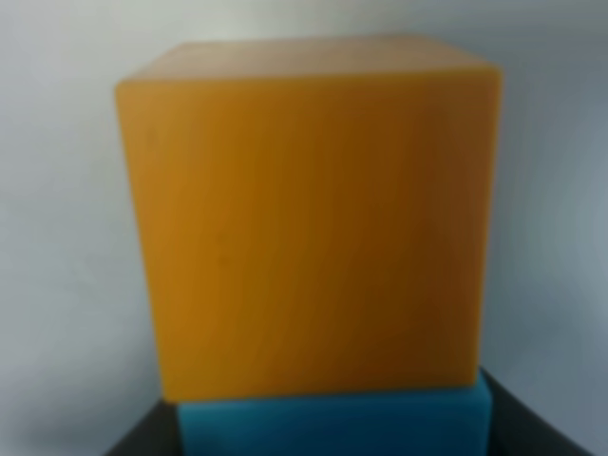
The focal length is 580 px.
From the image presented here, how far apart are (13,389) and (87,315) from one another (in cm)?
2.7

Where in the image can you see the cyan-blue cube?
(332, 422)

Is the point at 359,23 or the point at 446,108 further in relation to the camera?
the point at 359,23

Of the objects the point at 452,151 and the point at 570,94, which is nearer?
the point at 452,151

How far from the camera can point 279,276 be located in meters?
0.08

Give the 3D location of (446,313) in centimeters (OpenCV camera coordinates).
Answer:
(2.0, 1.2, 8.2)

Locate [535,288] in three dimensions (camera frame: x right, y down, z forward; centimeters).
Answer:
(4.9, 1.3, 12.4)

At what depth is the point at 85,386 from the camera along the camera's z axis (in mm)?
134

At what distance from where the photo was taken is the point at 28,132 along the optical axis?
109mm

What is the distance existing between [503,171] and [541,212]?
0.039 feet

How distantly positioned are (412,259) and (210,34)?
0.06m

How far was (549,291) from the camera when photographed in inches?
4.90

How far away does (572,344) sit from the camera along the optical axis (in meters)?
0.13

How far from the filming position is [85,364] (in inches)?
5.10

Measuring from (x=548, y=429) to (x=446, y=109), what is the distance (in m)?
0.06

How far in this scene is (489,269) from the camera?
123 mm

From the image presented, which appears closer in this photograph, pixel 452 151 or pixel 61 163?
pixel 452 151

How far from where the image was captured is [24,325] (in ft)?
0.41
